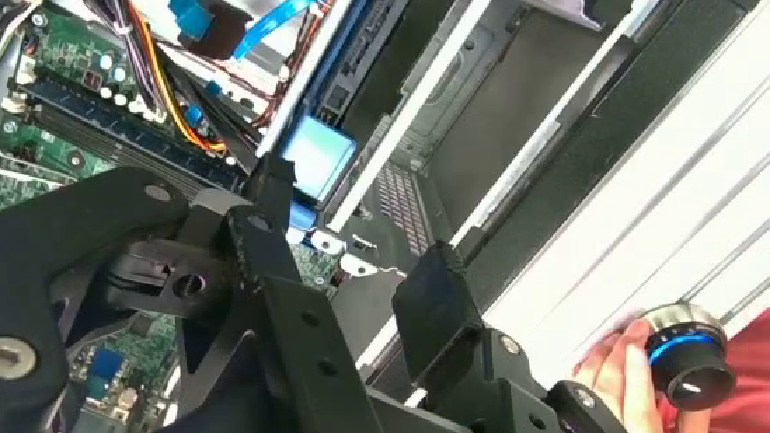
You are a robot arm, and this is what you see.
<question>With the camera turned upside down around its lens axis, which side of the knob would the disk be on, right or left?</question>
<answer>Right.</answer>
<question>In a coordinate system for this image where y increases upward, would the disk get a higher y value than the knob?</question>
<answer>Yes.</answer>
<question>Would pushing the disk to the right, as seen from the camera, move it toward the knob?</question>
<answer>Yes.</answer>
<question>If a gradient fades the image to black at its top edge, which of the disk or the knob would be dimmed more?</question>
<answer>The disk.</answer>
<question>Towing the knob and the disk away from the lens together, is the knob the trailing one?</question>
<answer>No.</answer>
